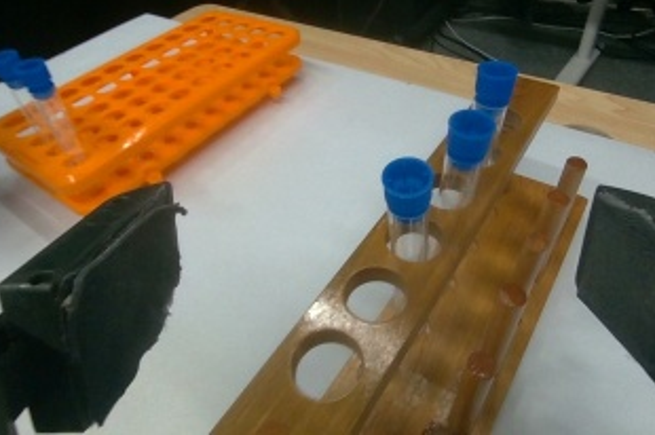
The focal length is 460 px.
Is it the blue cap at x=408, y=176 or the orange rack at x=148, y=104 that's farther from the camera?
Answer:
orange rack
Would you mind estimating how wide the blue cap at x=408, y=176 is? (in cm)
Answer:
1.5
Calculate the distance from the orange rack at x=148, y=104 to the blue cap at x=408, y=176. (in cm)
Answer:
26.0
